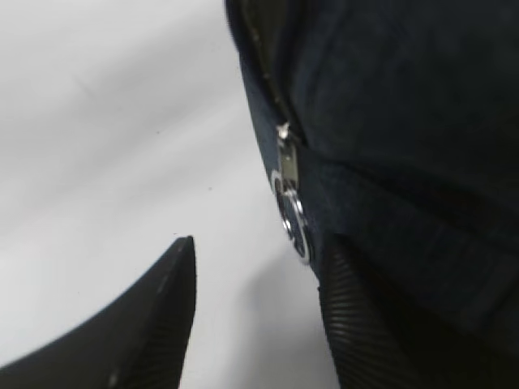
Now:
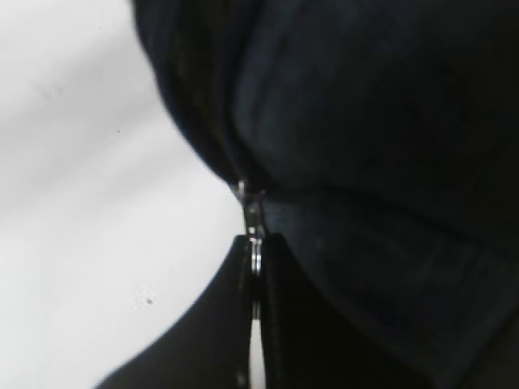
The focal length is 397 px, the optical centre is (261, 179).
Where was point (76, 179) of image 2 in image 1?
[112, 188]
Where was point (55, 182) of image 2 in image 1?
[93, 190]
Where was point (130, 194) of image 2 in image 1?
[161, 204]
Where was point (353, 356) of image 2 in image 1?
on the gripper
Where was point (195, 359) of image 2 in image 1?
on the gripper
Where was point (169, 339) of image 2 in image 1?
on the gripper
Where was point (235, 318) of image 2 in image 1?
on the gripper
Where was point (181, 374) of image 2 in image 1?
on the gripper
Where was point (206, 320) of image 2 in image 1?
on the gripper
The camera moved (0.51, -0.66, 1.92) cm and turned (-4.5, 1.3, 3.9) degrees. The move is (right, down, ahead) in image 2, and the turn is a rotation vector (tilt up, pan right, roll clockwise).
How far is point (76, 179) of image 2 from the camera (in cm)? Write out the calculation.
Match in image 1: (112, 188)
Lens distortion: small
With the camera's turn undone = (112, 188) rotated by (4.5, -1.3, -3.9) degrees = (101, 167)
Disparity in x = 101 - 76 = 25 px
Pixels from centre = 101 - 261 = -160 px
Depth = (focal length * move right - pixels from centre * move ahead) / disparity = (397 * 0.51 - (-160) * 1.92) / 25 = (202.47 - (-307.2)) / 25 = 509.67 / 25 = 20.4 cm
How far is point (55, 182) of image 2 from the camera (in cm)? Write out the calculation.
Match in image 1: (93, 190)
Lens distortion: small
With the camera's turn undone = (93, 190) rotated by (4.5, -1.3, -3.9) degrees = (82, 171)
Disparity in x = 82 - 55 = 27 px
Pixels from centre = 82 - 261 = -179 px
Depth = (focal length * move right - pixels from centre * move ahead) / disparity = (397 * 0.51 - (-179) * 1.92) / 27 = (202.47 - (-343.68)) / 27 = 546.15 / 27 = 20.2 cm
